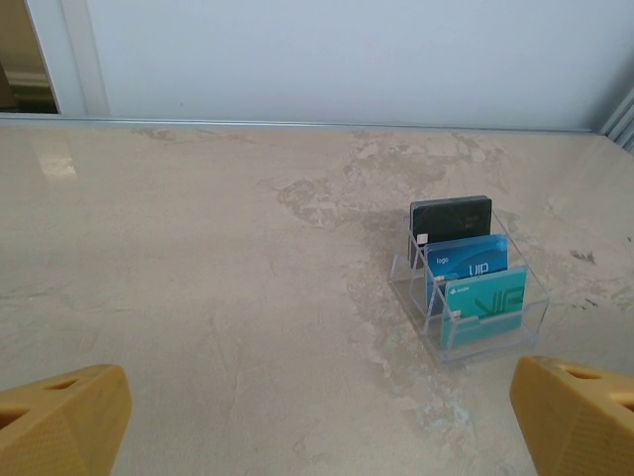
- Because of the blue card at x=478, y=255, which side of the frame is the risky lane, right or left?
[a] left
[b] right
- b
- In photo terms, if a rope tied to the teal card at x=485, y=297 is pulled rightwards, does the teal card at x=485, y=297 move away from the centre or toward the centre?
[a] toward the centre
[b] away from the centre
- b
